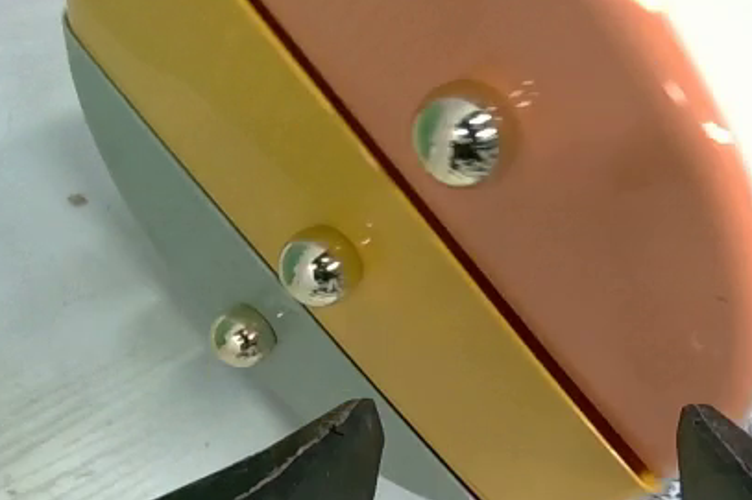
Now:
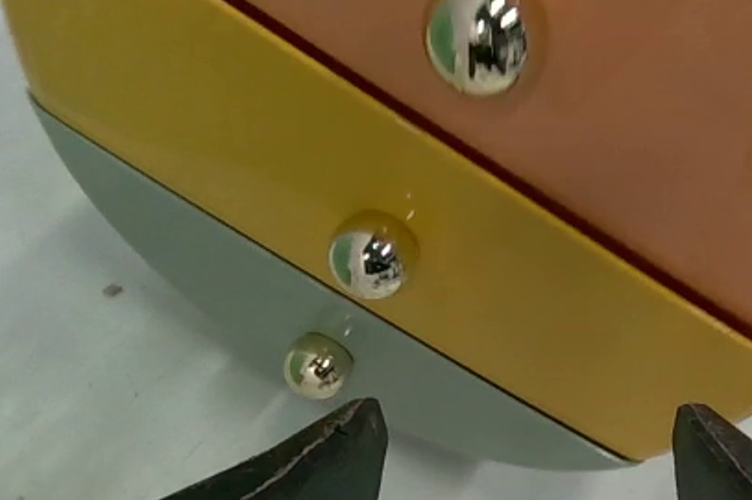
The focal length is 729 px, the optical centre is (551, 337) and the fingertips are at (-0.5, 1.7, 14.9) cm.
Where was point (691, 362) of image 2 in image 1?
[559, 447]
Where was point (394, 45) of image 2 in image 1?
[388, 112]
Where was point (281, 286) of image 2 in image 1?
[231, 256]
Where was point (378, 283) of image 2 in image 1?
[316, 293]
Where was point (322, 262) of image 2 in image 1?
[274, 254]
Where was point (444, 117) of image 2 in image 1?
[414, 177]
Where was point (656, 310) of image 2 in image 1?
[541, 395]
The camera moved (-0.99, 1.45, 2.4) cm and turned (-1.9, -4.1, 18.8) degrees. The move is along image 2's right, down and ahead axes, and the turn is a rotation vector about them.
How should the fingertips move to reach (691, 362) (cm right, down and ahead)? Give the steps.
In image 1: (559, 447)
Lens distortion: small
With the camera's turn undone = (559, 447) rotated by (1.9, 4.1, -18.8) degrees = (641, 406)
Disparity in x = 641 - 691 = -50 px
Pixels from centre = 641 - 551 = 90 px
Depth = (focal length * move right - pixels from centre * move ahead) / disparity = (729 * (-0.99) - 90 * 2.4) / (-50) = (-721.71 - 216) / (-50) = -937.71 / (-50) = 18.8 cm
Right of the camera = (x - centre x) * depth / focal length = (691 - 551) * 18.8 / 729 = 3.6 cm
Down from the camera = (y - centre y) * depth / focal length = (362 - 337) * 18.8 / 729 = 0.6 cm
From the fingertips = (right, down, depth) - fingertips = (3.6, 0.6, 18.8) - (-0.5, 1.7, 14.9) = (4.1, -1.1, 3.9) cm
Would the fingertips close on that exact spot? no
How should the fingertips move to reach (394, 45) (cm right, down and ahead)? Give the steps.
In image 1: (388, 112)
Lens distortion: small
With the camera's turn undone = (388, 112) rotated by (1.9, 4.1, -18.8) degrees = (373, 146)
Disparity in y = 146 - 45 = 101 px
Pixels from centre = 146 - 337 = -191 px
Depth = (focal length * move down - pixels from centre * move ahead) / disparity = (729 * 1.45 - (-191) * 2.4) / 101 = (1057.05 - (-458.4)) / 101 = 1515.45 / 101 = 15.0 cm
Right of the camera = (x - centre x) * depth / focal length = (394 - 551) * 15.0 / 729 = -3.2 cm
Down from the camera = (y - centre y) * depth / focal length = (45 - 337) * 15.0 / 729 = -6.0 cm
From the fingertips = (right, down, depth) - fingertips = (-3.2, -6.0, 15.0) - (-0.5, 1.7, 14.9) = (-2.7, -7.7, 0.1) cm
Would the fingertips close on that exact spot? no
